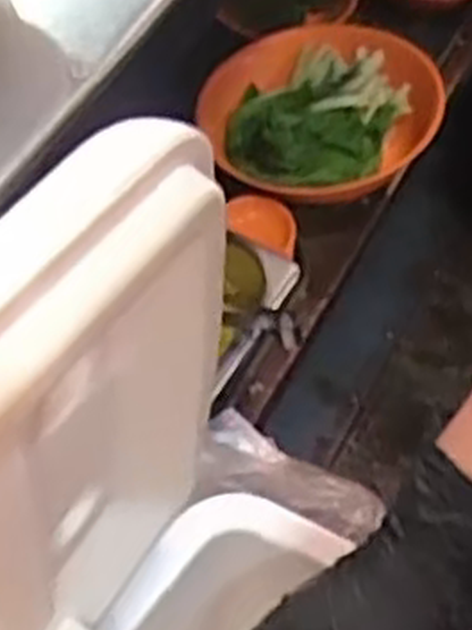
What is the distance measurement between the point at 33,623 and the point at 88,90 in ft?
0.69

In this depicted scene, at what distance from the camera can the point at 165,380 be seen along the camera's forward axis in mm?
389

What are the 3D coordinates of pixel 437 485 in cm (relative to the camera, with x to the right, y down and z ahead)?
(7.8, 6.6, 42.2)

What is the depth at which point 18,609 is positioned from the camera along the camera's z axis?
44.4cm

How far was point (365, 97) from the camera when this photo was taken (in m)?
1.01

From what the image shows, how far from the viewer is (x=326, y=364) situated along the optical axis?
57.16 inches

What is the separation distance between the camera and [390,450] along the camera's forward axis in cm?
142.7

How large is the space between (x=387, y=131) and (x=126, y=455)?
626 mm

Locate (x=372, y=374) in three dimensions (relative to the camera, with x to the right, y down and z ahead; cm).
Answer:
(18.7, 8.1, 147.9)

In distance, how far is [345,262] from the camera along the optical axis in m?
0.98

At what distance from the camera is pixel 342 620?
16.59 inches

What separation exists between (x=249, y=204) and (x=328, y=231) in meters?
0.09

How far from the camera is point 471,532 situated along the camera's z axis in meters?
0.41

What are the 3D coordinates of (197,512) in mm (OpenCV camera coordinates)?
(-17, 91, 515)

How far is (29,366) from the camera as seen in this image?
27.3cm
